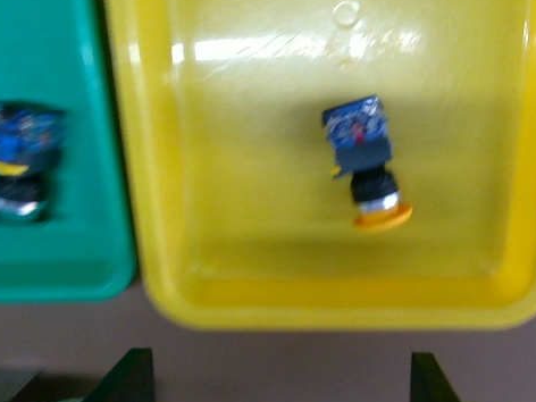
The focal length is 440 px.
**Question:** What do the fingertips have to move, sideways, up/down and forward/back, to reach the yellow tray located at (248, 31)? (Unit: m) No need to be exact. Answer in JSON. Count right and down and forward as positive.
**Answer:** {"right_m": -0.03, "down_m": -0.15, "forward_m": 0.12}

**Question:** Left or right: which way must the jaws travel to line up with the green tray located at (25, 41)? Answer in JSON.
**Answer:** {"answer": "left"}

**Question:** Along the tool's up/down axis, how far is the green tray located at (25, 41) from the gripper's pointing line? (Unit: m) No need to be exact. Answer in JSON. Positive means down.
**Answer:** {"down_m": -0.15}

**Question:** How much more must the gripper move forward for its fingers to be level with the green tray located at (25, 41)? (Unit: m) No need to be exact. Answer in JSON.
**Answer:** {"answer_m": 0.13}

